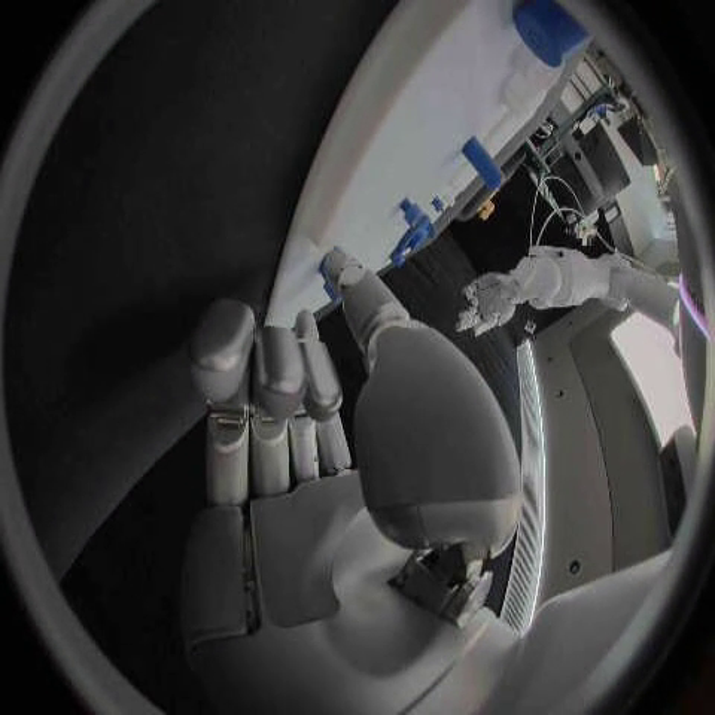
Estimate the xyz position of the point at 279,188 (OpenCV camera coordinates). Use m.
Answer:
(-0.028, -0.051, 0.064)

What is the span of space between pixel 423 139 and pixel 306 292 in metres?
0.120

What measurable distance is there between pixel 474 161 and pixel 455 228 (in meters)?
2.437

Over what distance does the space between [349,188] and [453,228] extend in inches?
99.56

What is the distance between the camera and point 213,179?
0.136 ft

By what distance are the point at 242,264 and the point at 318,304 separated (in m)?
0.140

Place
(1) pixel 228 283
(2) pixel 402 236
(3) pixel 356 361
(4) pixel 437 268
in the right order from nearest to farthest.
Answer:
(1) pixel 228 283, (2) pixel 402 236, (3) pixel 356 361, (4) pixel 437 268

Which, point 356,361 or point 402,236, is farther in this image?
point 356,361

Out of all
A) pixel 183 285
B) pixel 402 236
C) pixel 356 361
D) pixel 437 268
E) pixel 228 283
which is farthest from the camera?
pixel 437 268

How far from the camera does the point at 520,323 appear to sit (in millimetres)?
2074

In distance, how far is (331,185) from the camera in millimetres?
65

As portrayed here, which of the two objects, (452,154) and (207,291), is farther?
(452,154)

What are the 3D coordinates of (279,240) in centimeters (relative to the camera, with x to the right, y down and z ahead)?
(-3.5, -4.5, 8.8)

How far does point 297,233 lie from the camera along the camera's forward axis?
0.084 metres

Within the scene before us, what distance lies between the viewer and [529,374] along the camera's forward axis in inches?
70.71

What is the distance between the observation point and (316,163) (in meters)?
0.062

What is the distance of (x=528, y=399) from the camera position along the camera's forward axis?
162.6 cm

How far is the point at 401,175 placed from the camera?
85 millimetres

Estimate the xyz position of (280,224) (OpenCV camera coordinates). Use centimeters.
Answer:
(-3.2, -4.8, 8.0)

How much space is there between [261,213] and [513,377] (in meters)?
2.437

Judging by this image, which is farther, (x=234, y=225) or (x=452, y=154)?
(x=452, y=154)

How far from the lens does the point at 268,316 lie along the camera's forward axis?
0.136 meters
